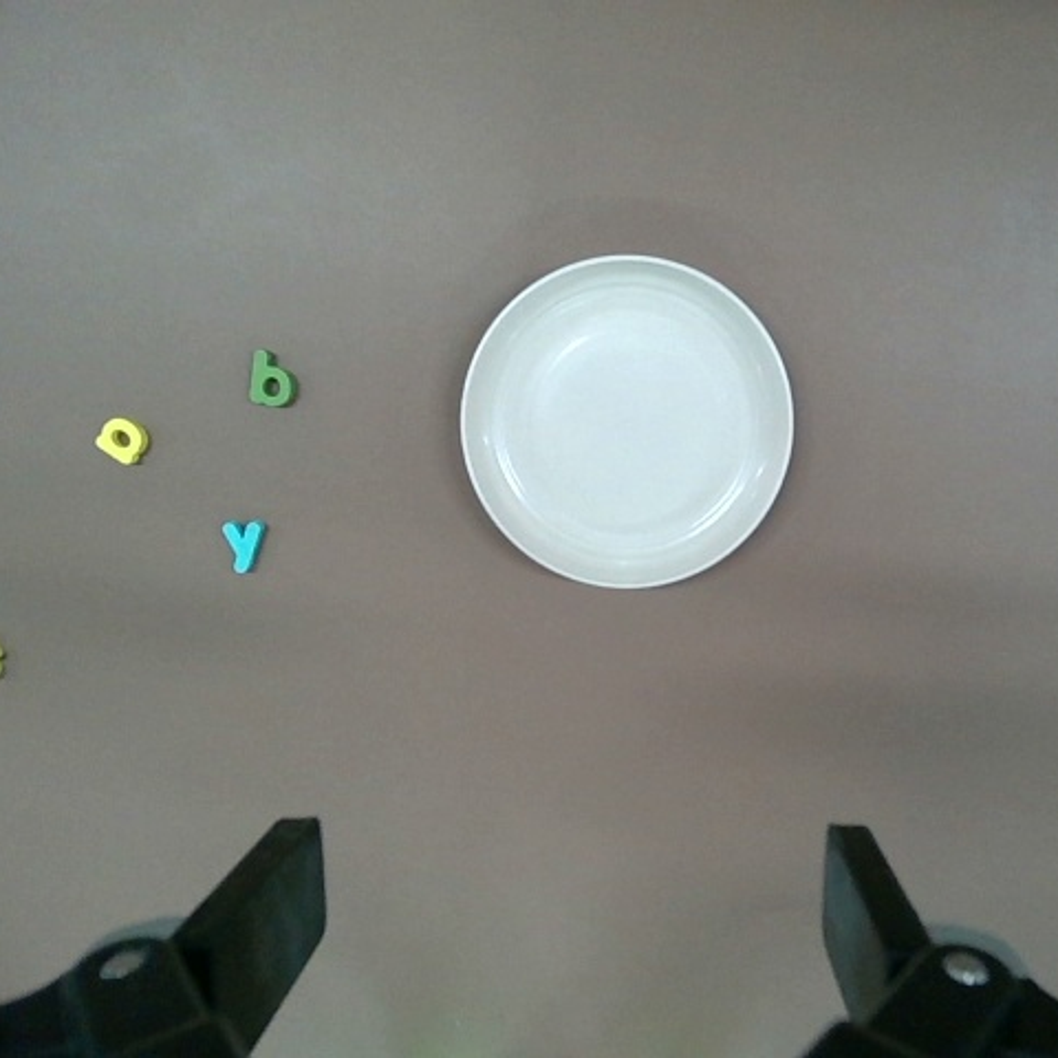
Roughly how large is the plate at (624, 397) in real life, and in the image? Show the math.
True span ~ 19.9 cm
Edges: (627, 256), (627, 587)
Span in pixels = 587 - 256 = 331 px
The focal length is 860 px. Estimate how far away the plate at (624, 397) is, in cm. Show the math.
Distance = focal length * true span / span in pixels = 860 * 19.9 / 331 = 51.7 cm
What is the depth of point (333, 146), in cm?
49.7
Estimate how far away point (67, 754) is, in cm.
57.3
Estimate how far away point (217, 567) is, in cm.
54.8
